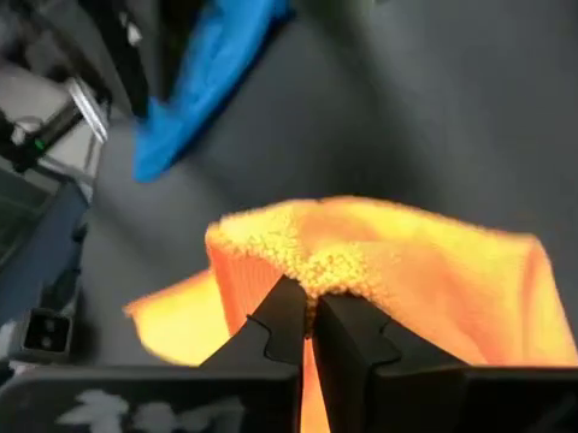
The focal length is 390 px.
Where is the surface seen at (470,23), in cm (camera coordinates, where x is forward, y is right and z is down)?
(27.4, 12.4, -13.3)

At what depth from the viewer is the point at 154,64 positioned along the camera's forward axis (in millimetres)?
202

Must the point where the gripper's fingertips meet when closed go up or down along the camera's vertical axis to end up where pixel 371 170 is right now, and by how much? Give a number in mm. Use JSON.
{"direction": "up", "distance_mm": 50}

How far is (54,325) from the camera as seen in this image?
36.1cm

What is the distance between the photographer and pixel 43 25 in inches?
8.18

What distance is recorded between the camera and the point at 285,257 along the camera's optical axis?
0.333 feet

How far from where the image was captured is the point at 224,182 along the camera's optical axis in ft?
1.141

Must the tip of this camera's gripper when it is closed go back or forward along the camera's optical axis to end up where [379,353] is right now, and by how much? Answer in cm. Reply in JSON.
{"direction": "back", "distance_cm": 4.7}

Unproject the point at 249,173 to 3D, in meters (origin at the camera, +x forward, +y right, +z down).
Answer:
(0.334, -0.034, -0.036)

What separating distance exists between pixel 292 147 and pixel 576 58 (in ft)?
0.611

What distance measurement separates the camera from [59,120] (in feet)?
2.161

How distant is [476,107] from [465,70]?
0.033 m

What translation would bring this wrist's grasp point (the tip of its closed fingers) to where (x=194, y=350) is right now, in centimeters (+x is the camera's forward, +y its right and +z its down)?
(16.5, -7.2, 7.6)

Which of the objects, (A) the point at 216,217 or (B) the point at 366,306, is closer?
(B) the point at 366,306

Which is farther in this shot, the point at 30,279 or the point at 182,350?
the point at 30,279

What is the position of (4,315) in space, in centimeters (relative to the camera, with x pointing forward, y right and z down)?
(116.8, -89.4, 31.2)

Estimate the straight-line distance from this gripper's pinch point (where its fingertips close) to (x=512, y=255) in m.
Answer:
0.118

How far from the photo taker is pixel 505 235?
20.4cm

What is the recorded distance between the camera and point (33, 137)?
0.662m

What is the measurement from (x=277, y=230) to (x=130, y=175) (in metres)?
0.389

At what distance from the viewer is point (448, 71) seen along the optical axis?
266 mm

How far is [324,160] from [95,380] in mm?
269

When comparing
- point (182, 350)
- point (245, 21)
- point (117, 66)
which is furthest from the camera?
point (245, 21)

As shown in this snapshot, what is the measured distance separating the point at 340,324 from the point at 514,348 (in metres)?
0.123

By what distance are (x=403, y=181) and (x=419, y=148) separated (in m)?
0.024

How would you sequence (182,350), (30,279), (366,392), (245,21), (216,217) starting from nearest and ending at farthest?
(366,392)
(182,350)
(216,217)
(245,21)
(30,279)

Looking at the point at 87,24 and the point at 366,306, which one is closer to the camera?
the point at 366,306
